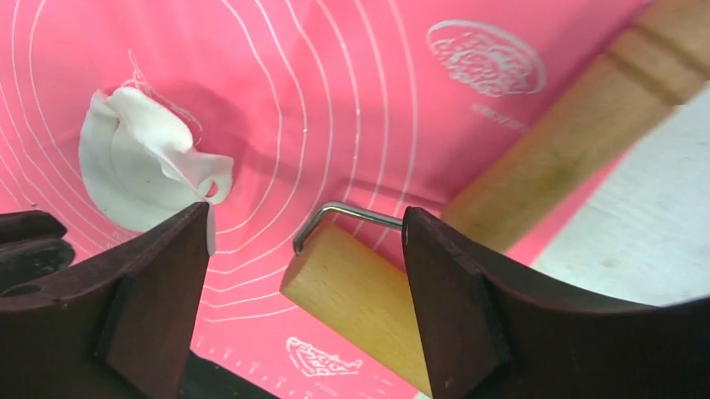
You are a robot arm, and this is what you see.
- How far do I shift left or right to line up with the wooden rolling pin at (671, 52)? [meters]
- Maybe 0.107 meters to the right.
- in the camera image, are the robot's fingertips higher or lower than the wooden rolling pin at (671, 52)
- The robot's fingertips are lower in the camera image.
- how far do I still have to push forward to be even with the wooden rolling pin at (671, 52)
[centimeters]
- 2.1 centimeters along the approach axis.
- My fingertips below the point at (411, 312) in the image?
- No.
